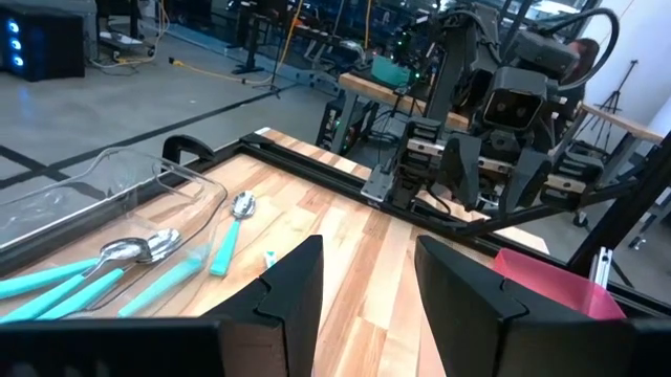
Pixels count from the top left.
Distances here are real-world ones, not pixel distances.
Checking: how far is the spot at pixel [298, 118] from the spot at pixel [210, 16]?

~2.60 m

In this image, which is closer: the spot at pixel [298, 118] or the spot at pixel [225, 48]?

the spot at pixel [298, 118]

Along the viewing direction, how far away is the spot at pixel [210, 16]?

~4.83 m

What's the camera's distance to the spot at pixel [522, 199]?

~0.32 m

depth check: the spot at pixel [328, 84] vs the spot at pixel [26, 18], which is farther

the spot at pixel [328, 84]

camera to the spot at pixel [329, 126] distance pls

~2.68 m

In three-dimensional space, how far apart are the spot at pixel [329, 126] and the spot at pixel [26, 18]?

~2.26 m

